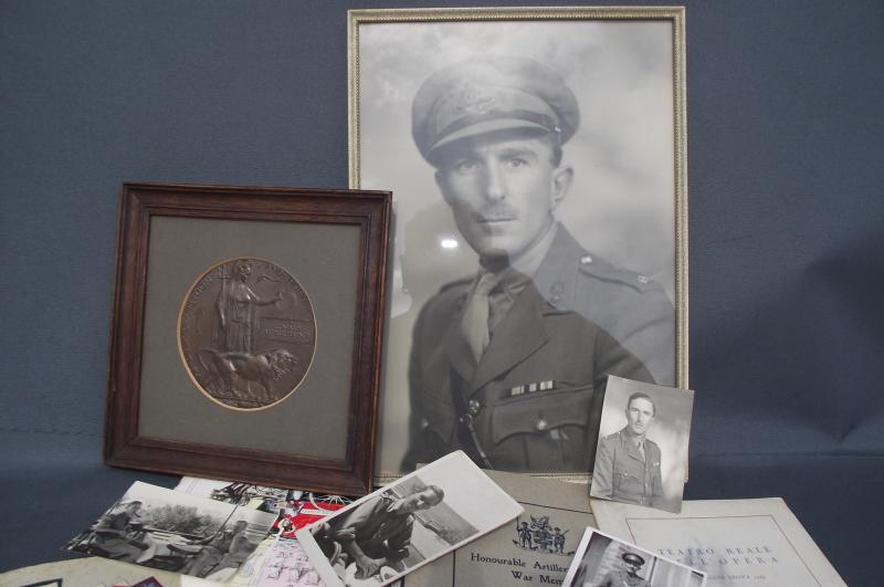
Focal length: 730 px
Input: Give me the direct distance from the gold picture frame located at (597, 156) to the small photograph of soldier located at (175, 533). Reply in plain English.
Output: The small photograph of soldier located at (175, 533) lies at a distance from the gold picture frame located at (597, 156) of about 17.5 in.
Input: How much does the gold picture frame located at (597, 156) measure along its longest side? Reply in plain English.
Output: The actual length of the gold picture frame located at (597, 156) is close to 16.8 in.
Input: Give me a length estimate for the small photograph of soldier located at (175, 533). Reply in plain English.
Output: In real life, the small photograph of soldier located at (175, 533) is about 5.7 in long.
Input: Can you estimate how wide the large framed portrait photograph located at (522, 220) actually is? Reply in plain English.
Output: Measured across, the large framed portrait photograph located at (522, 220) comes to 11.0 in.
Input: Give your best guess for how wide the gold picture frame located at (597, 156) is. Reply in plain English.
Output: The estimated width of the gold picture frame located at (597, 156) is 12.0 in.
